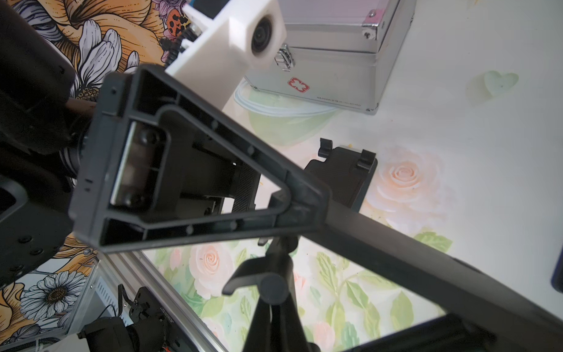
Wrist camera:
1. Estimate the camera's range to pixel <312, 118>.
Estimated at 0.374 metres.
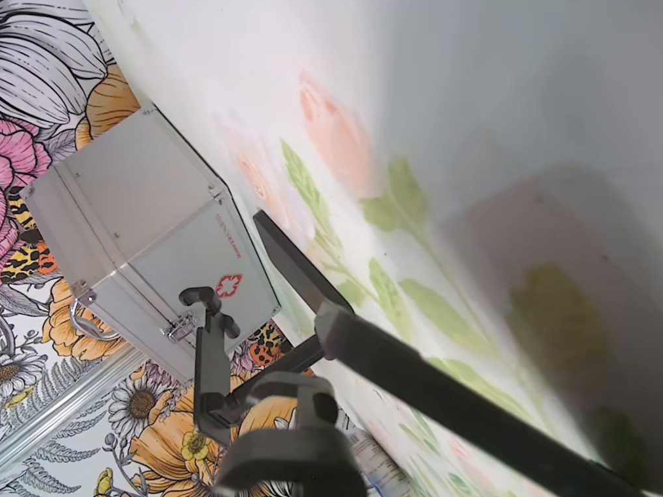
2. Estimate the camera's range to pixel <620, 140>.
Estimated at 0.081 metres.
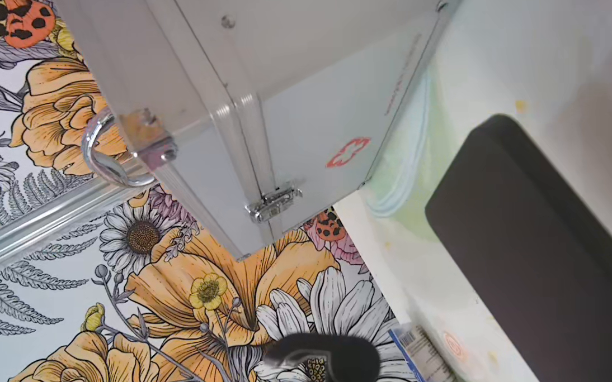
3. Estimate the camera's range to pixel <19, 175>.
Estimated at 0.545 metres.
